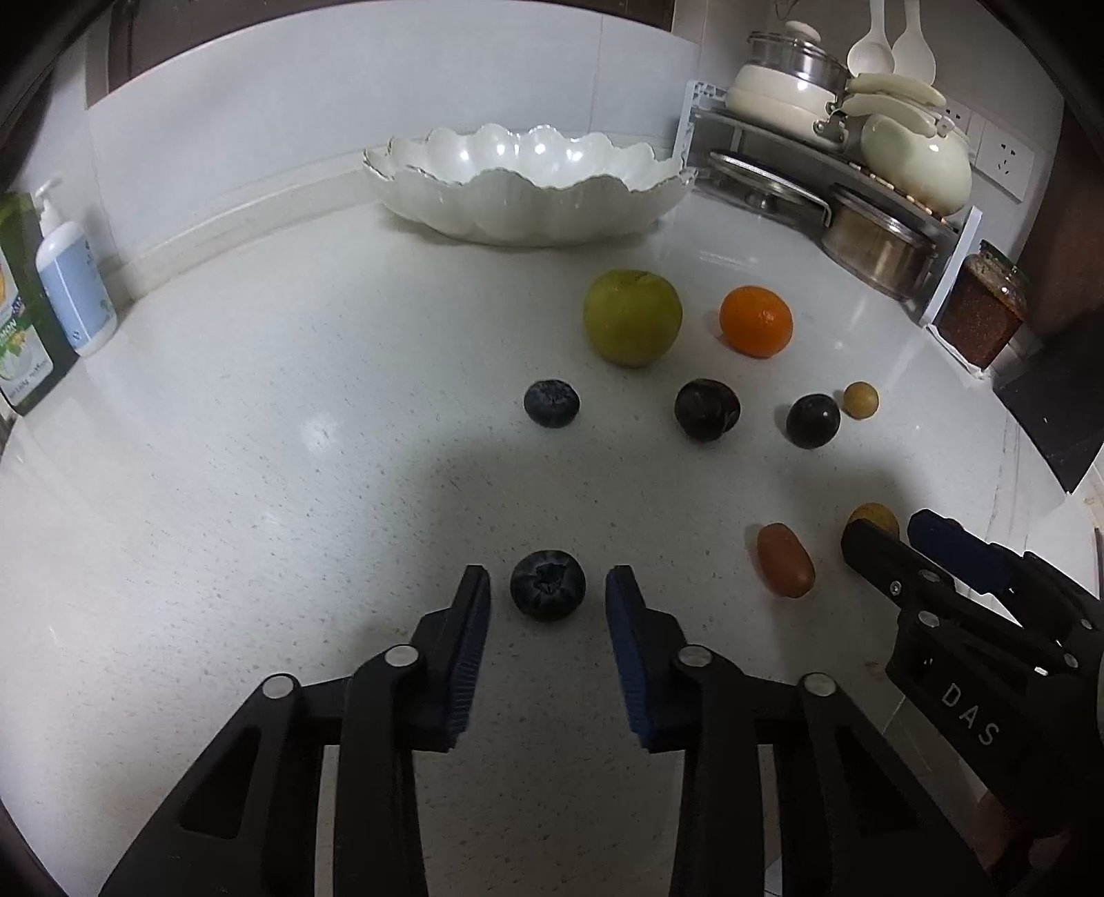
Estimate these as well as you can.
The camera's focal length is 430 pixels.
**Tearing strips off a print of this image starting at its top, which of the reddish oval fruit located at column 786, row 559 or the small yellow fruit located at column 862, row 400 is torn away first?**
the small yellow fruit

**To set a sponge in the opposite half of the image from the small yellow fruit located at column 862, row 400, should the robot put it in the right or left half?**
left

**Which direction, right or left, in the image should the small yellow fruit located at column 862, row 400 be carried to place it onto the blueberry?**
left

**Suppose this photo were printed on window glass so it reads correctly from indoors. Seen from outdoors, is the green apple to the right or left of the yellow-brown round fruit located at column 873, row 517?**
right

**If the camera's view of one object were obstructed by the other after lining them up, which would be getting obstructed, the reddish oval fruit located at column 786, row 559 or the orange located at column 755, row 321?**
the orange

**Is the yellow-brown round fruit located at column 873, row 517 the wrong answer to 'which is more to the right in this image, the yellow-brown round fruit located at column 873, row 517 or the green apple?'**
no

